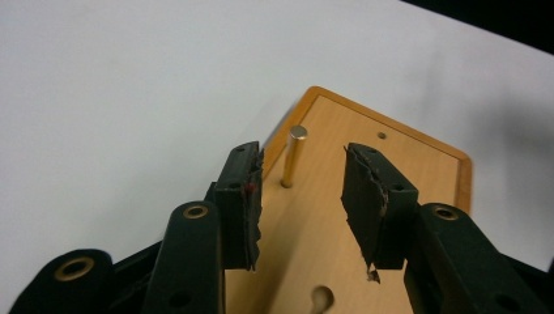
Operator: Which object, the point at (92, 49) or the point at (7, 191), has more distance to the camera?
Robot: The point at (92, 49).
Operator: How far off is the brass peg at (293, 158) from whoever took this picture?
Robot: 13 centimeters.
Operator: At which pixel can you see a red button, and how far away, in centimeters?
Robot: Red button not found.
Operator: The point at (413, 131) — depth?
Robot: 19 centimeters.
